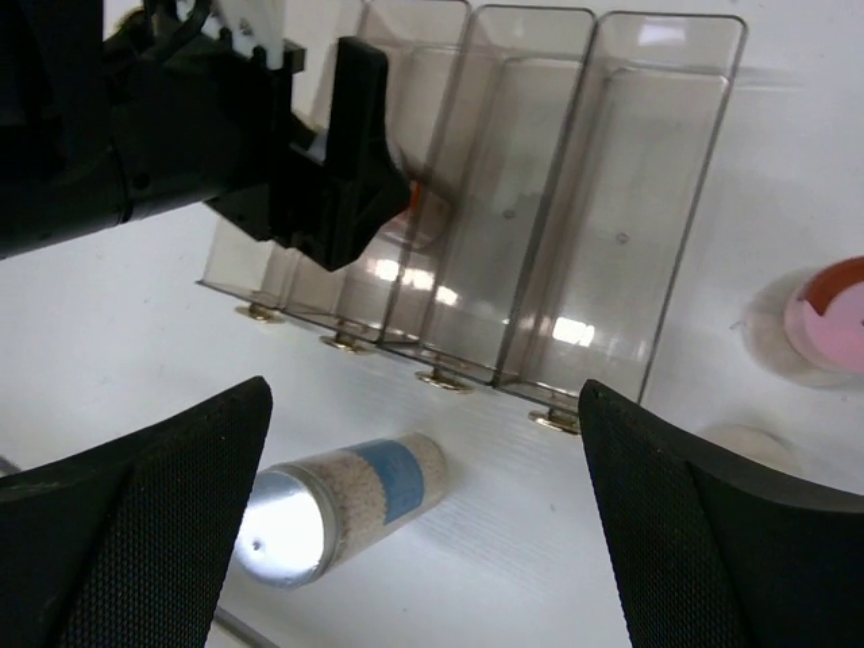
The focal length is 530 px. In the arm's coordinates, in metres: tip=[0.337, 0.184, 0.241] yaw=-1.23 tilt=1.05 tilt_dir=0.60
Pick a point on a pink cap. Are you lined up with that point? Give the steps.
Pink cap: at (824, 323)
Where the gripper would land if lowered vertically: (572, 388)
Gap right in the picture ≈ 0.121 m
Gap up in the picture ≈ 0.026 m
Picture right, in the arm's axes = (cos(yaw), sin(yaw)) = (cos(-1.23), sin(-1.23)) = (0.334, -0.942)
Picture up, in the arm's axes = (-sin(yaw), cos(yaw)) = (0.942, 0.334)
Move = gap right · picture right + gap up · picture up = 0.121 · (0.334, -0.942) + 0.026 · (0.942, 0.334) = (0.065, -0.105) m
Goal = tip + move = (0.337, 0.184) + (0.065, -0.105) = (0.402, 0.079) m
Length of the move = √(0.065² + (-0.105)²) = 0.123 m
Lined up (within 0.02 m)? 0.123 ≥ 0.02, so no
